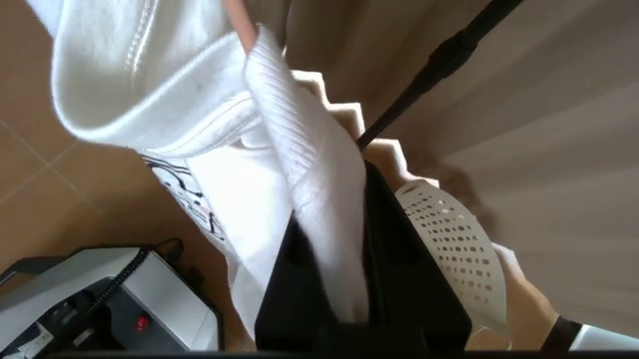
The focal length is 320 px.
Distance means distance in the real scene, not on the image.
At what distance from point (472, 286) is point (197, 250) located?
0.796 m

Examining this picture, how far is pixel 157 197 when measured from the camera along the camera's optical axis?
3.315 feet

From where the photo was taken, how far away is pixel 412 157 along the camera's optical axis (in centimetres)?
116.1

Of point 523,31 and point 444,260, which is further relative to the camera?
point 444,260

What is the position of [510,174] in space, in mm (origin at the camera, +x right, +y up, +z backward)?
(555, 26, -915)

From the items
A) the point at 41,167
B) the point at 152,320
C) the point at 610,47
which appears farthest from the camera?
the point at 41,167

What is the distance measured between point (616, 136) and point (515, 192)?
39.4 centimetres

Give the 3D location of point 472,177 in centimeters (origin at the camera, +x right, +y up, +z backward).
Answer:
(50.3, 1.9, -103.8)

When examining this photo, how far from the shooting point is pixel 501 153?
0.858 metres

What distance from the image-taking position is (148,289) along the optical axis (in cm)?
73.7

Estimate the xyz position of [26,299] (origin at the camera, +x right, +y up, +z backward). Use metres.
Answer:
(-0.634, -0.253, -0.683)

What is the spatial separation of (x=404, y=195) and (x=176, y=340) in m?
0.772

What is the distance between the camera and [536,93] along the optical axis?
2.075 ft

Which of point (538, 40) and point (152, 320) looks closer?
point (538, 40)

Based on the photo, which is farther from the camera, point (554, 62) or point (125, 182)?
point (125, 182)

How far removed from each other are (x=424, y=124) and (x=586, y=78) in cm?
44.9

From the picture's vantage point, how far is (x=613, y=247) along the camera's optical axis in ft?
2.917

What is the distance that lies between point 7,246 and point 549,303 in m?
1.771

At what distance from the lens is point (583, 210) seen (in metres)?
0.852

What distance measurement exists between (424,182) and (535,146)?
1.103 ft

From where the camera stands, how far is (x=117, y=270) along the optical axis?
73.0cm

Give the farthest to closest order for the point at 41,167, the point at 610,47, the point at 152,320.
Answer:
the point at 41,167 > the point at 152,320 > the point at 610,47

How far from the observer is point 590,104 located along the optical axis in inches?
22.71
